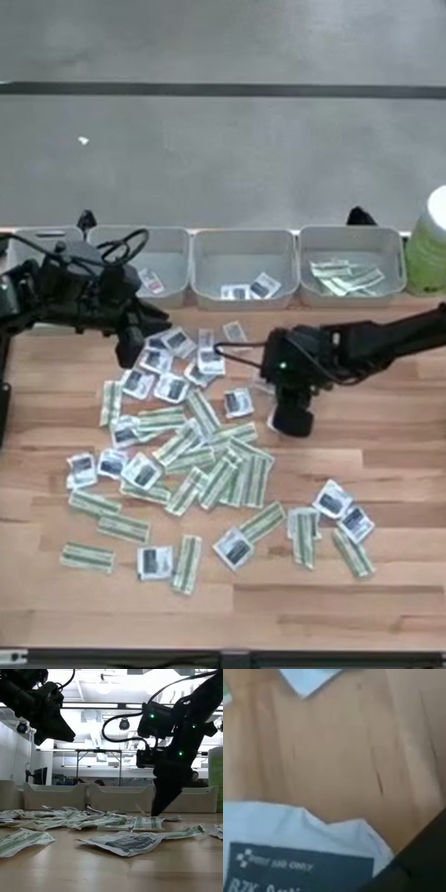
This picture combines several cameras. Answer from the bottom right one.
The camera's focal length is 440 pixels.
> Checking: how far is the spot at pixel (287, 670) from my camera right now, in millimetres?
Approx. 113 mm
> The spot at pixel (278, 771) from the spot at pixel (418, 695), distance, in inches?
Approx. 1.6 in
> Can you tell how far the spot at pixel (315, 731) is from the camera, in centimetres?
Approx. 11.4 cm
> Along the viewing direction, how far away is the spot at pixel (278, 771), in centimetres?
Approx. 11.7 cm
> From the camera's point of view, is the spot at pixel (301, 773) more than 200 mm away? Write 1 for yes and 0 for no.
0
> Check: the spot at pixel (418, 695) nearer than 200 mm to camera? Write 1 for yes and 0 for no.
1
